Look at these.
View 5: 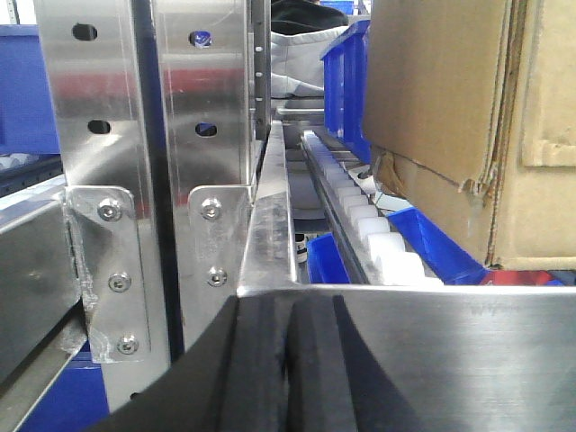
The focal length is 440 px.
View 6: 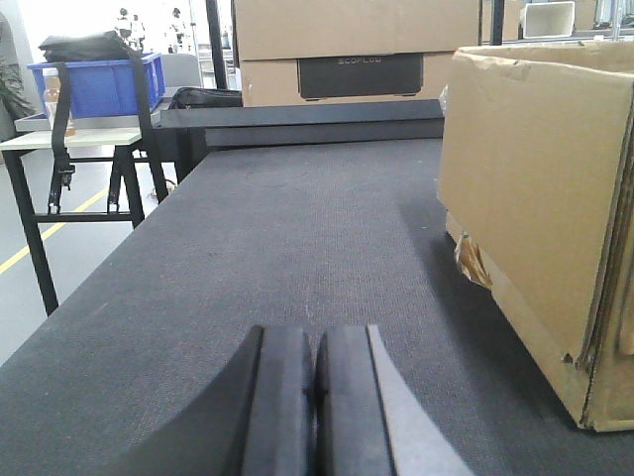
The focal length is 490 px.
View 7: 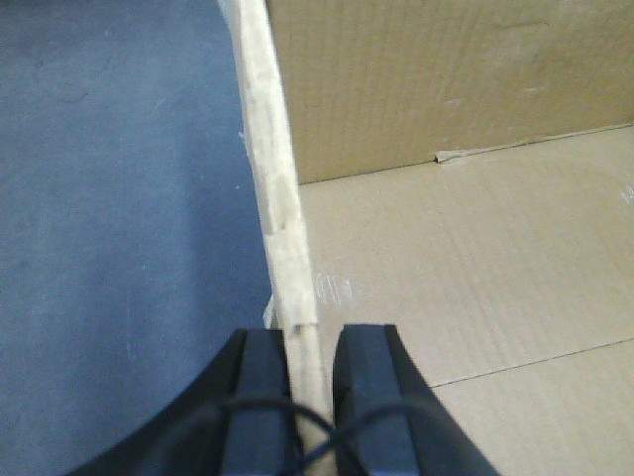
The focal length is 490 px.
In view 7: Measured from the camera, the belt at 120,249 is 0.542 meters away.
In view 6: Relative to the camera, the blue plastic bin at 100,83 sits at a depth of 1.332 meters.
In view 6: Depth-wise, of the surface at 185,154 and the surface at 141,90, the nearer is the surface at 185,154.
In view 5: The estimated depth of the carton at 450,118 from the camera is 0.286 meters.
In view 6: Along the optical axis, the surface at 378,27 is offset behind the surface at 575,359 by 0.625 meters.
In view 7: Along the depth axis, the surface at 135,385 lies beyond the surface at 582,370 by 0.181 meters.
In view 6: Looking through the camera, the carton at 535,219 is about 0.315 meters away.
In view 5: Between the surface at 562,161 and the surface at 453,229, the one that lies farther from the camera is the surface at 453,229.
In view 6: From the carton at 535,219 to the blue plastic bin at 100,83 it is 1.285 meters.
